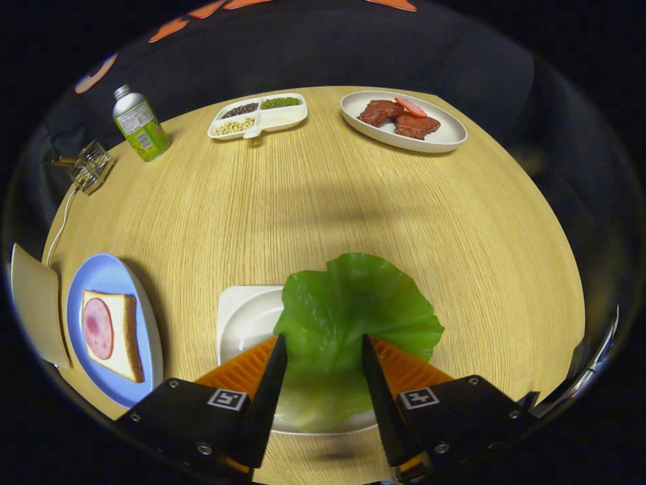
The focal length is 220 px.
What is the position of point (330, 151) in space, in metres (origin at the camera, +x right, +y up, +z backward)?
(0.008, 0.126, -0.247)

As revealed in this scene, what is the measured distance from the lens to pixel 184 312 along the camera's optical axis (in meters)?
0.160

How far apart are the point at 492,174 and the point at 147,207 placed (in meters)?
0.480

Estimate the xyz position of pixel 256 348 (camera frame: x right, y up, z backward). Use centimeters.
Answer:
(-4.2, -7.6, -11.9)

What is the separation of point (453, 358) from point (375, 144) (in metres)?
0.282

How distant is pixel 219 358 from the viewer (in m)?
0.130

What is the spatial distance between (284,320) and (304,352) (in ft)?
0.097

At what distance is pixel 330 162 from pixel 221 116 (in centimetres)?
26.1

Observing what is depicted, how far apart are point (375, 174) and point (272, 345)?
20.9 centimetres

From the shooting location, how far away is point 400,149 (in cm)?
24.8

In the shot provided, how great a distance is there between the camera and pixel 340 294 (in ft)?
0.493

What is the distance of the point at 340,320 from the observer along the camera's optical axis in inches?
5.58

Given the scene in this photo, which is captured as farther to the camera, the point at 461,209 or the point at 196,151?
the point at 196,151

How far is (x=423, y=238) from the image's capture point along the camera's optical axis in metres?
0.185

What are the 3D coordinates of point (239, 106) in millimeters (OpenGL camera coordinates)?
(-163, 306, -328)

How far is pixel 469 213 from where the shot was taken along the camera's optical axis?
19.6 centimetres

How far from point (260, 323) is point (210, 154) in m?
0.271

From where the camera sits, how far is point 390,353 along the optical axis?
110 millimetres

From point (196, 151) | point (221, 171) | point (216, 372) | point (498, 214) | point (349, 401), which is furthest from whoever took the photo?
point (196, 151)

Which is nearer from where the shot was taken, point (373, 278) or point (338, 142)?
point (373, 278)

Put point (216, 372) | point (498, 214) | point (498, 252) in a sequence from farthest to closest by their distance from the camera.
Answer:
point (498, 214) > point (498, 252) > point (216, 372)

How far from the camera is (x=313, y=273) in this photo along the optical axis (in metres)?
0.159

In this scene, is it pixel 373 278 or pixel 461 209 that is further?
pixel 461 209
